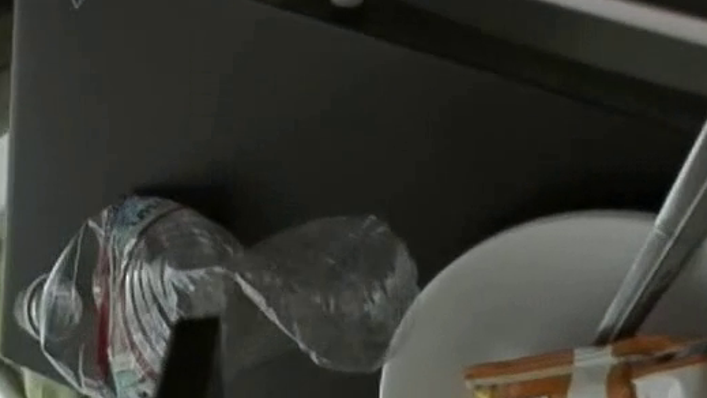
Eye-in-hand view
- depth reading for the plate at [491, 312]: 0.35 metres.
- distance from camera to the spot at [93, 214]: 0.42 metres.
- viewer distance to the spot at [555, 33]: 0.36 metres.
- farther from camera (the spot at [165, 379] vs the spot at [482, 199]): The spot at [482, 199].
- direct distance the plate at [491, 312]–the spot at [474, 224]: 0.03 metres.
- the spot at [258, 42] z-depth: 0.36 metres.
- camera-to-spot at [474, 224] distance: 0.36 metres.
